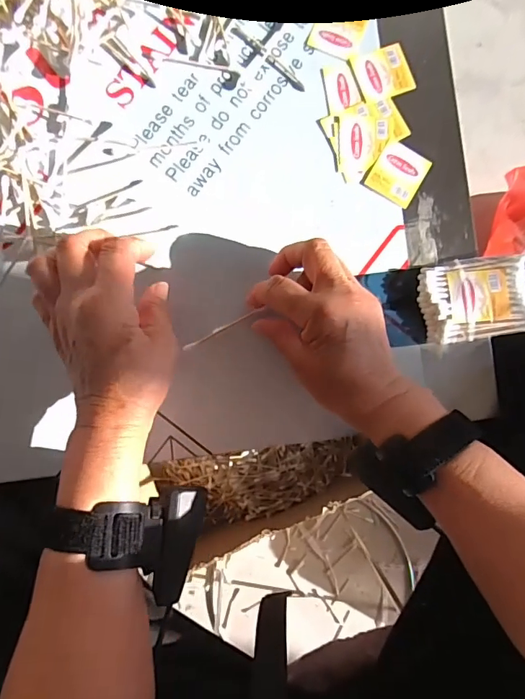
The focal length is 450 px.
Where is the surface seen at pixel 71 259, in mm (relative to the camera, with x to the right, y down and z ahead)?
(-118, -56, 282)

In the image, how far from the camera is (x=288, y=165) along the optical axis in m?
0.361

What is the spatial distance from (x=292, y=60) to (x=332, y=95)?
0.140 ft

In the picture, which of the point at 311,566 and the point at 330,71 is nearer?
the point at 330,71

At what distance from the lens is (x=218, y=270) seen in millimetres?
373

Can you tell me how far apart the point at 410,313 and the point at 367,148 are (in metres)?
0.137

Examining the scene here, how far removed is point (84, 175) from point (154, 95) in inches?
3.32

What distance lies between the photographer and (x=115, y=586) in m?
0.249

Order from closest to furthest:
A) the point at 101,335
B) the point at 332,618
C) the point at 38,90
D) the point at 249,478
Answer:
the point at 101,335, the point at 38,90, the point at 249,478, the point at 332,618

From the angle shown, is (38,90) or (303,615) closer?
(38,90)

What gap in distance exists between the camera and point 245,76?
1.181 ft

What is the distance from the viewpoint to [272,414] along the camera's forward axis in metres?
0.374

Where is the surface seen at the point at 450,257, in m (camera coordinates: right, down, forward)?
(0.149, -0.073, 0.359)

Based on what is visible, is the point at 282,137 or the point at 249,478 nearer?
the point at 282,137

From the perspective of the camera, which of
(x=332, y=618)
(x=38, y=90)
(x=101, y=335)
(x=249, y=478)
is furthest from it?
(x=332, y=618)

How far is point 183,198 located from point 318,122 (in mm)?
123

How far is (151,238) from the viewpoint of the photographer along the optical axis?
34.8 cm

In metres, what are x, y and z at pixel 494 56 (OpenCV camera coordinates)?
(0.437, -0.552, 0.855)

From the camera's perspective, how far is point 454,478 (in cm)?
26.3

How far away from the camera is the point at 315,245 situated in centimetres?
31.0

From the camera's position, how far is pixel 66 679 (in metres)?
0.220

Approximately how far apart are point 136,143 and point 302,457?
1.684ft

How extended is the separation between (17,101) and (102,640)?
1.222 ft
